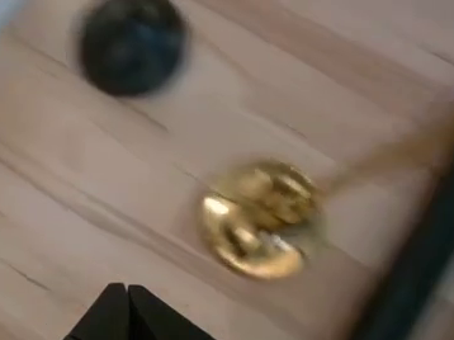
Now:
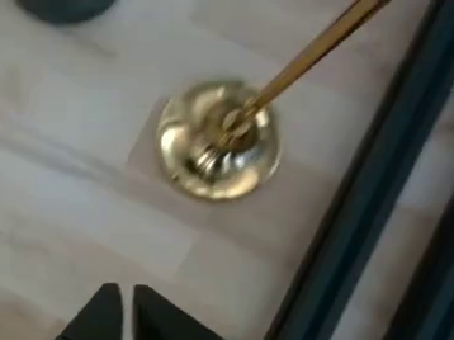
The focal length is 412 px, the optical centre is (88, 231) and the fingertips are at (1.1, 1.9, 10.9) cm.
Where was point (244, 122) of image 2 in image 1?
[286, 205]
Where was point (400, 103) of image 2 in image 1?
[445, 202]
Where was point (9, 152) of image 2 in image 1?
[59, 209]
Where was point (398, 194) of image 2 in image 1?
[441, 286]
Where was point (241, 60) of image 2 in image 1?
[287, 146]
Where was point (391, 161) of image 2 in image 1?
[434, 257]
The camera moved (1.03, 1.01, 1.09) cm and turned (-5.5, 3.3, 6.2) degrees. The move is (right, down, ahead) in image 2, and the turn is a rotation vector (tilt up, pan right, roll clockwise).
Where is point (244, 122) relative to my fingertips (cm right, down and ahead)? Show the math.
Same point in image 1: (286, 205)
Lens distortion: small
With the camera's turn undone = (286, 205) rotated by (5.5, -3.3, -6.2) degrees = (254, 146)
Parallax in y = 146 - 122 = 24 px
Pixels from centre = 146 - 231 = -85 px
Depth = (focal length * move down - pixels from centre * move ahead) / parallax = (412 * 1.01 - (-85) * 1.09) / 24 = (416.12 - (-92.65)) / 24 = 508.77 / 24 = 21.2 cm
Right of the camera = (x - centre x) * depth / focal length = (244 - 88) * 21.2 / 412 = 8.0 cm
Down from the camera = (y - centre y) * depth / focal length = (122 - 231) * 21.2 / 412 = -5.6 cm
Offset = (right, down, depth) - fingertips = (8.0, -5.6, 21.2) - (1.1, 1.9, 10.9) = (6.9, -7.5, 10.3) cm
If I closed now, would that point be between the fingertips? no
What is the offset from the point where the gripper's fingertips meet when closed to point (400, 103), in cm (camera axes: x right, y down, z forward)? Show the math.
Same point in image 1: (445, 202)
Lens distortion: small
With the camera's turn undone = (445, 202) rotated by (5.5, -3.3, -6.2) degrees = (403, 128)
Parallax in y = 128 - 103 = 25 px
Pixels from centre = 128 - 231 = -103 px
Depth = (focal length * move down - pixels from centre * move ahead) / parallax = (412 * 1.01 - (-103) * 1.09) / 25 = (416.12 - (-112.27)) / 25 = 528.39 / 25 = 21.1 cm
Right of the camera ~ 16.2 cm
Down from the camera ~ -6.7 cm
Offset = (right, down, depth) - fingertips = (16.2, -6.7, 21.1) - (1.1, 1.9, 10.9) = (15.1, -8.6, 10.2) cm
If I closed now, would that point be between the fingertips? no
